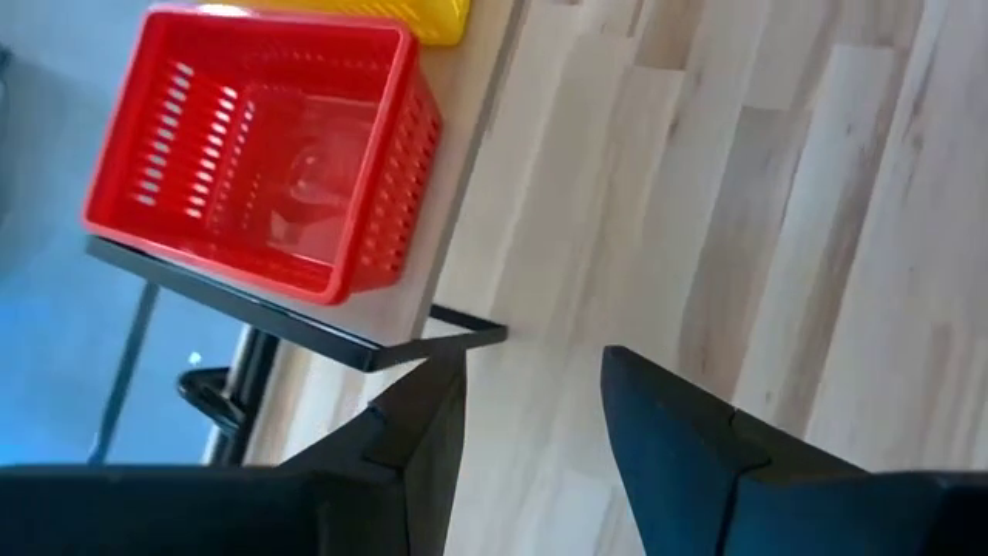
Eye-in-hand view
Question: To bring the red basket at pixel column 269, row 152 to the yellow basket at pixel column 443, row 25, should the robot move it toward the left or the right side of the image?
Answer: Right.

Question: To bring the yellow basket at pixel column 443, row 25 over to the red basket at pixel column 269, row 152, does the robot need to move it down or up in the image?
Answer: Down.

